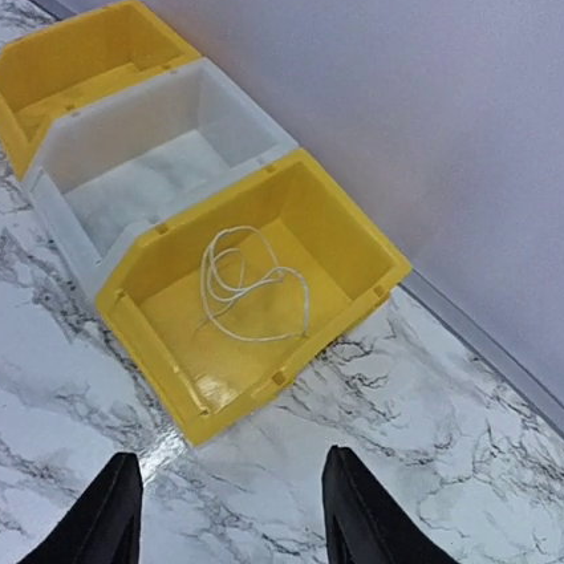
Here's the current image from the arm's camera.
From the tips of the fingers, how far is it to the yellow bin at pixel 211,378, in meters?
~0.23 meters
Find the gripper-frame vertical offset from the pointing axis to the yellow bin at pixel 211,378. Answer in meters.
down by 0.14 meters
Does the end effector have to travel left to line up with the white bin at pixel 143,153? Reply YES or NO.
YES
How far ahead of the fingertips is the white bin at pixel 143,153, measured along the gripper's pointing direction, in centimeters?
~34 centimeters
